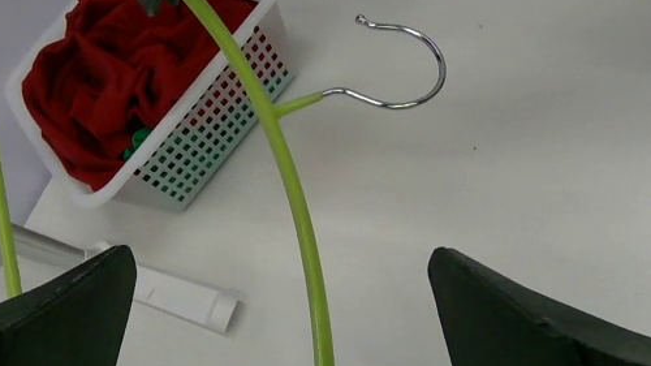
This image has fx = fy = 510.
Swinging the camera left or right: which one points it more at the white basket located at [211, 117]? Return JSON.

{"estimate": "left"}

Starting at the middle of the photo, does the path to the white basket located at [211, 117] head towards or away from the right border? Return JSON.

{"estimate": "away from"}

